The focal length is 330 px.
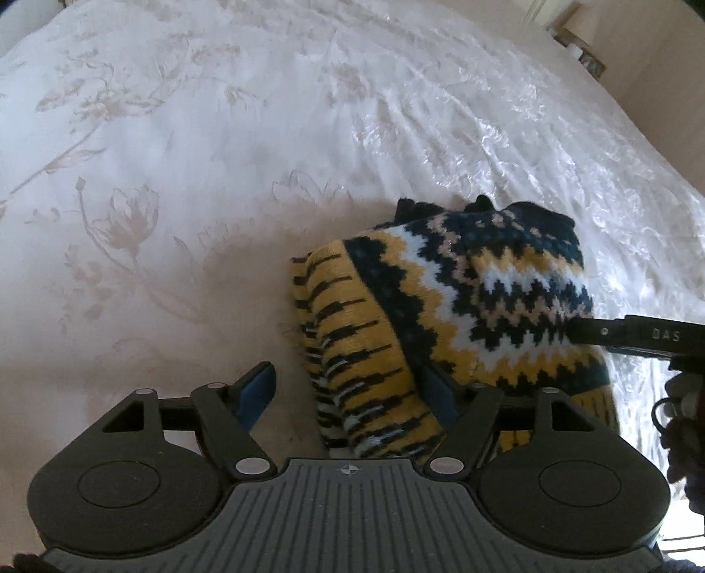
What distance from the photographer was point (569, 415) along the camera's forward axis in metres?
0.074

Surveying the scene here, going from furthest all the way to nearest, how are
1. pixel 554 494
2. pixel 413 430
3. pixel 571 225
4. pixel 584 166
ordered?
pixel 584 166, pixel 571 225, pixel 413 430, pixel 554 494

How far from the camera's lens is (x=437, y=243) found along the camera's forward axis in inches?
7.09

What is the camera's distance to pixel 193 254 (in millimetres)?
163

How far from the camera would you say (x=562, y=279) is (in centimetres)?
18.7

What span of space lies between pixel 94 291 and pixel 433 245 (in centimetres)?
18.8

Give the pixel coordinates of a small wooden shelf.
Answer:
(587, 55)

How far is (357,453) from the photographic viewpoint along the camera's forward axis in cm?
13.2

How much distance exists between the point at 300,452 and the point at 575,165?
48.0cm

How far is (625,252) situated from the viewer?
317 mm

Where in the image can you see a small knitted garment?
[463, 300]

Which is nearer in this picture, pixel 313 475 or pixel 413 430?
pixel 313 475

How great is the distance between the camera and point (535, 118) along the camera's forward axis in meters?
0.374

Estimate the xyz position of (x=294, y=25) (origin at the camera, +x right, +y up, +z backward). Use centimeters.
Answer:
(-7.0, 34.0, -30.5)

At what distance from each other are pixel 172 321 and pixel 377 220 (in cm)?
13.7

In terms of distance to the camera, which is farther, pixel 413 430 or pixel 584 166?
pixel 584 166

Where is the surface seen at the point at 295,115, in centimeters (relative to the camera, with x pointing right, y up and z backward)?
(-4.3, 14.3, -23.0)

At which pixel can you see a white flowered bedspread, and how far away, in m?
(176, 176), 0.178 m

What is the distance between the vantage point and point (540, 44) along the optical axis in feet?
2.421

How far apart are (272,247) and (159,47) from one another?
0.937ft
